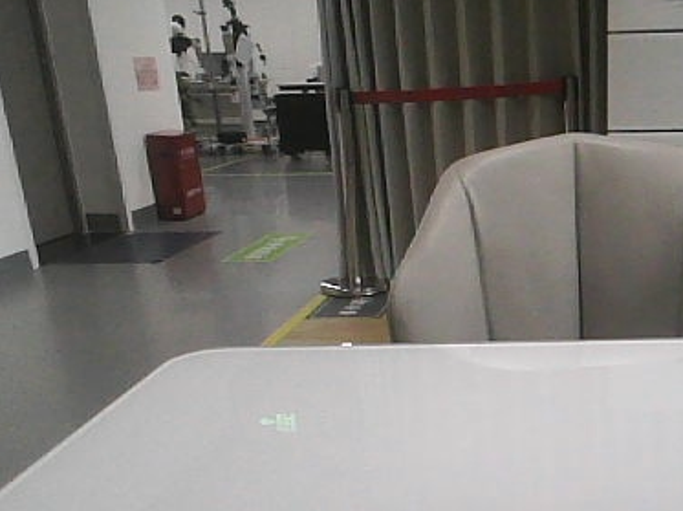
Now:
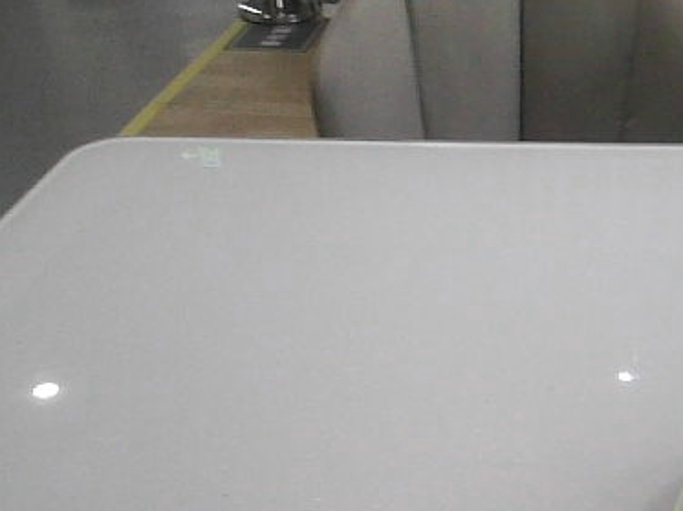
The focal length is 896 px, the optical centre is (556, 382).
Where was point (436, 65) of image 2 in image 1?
[501, 287]
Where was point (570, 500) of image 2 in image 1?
out of view
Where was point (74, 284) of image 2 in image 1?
[157, 461]
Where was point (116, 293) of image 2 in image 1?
[196, 468]
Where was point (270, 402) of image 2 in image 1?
out of view
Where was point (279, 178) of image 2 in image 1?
[355, 373]
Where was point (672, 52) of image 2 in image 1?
out of view
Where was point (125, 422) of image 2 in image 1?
out of view
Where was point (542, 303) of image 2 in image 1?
[610, 465]
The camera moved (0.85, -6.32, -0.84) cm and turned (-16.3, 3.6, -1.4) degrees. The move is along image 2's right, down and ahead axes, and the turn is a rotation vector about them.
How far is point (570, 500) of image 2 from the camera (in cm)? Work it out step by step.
Match in image 1: out of view, so can't triangulate
Depth by eye ≈ 45.7 cm
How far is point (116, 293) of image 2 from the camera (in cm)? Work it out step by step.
Match in image 1: (196, 468)
Lens distortion: small
Without the rotation = (196, 468) rotated by (16.3, -3.6, 1.4) degrees = (124, 199)
Disparity in y = 199 − 293 = -94 px
Pixels from centre = 199 − 382 = -183 px
Depth = (focal length × move down − pixels from centre × move ahead) / disparity = (896 × (-6.32) − (-183) × (-0.84)) / (-94) = (-5662.72 − 153.72) / (-94) = -5816.44 / (-94) = 61.9 cm
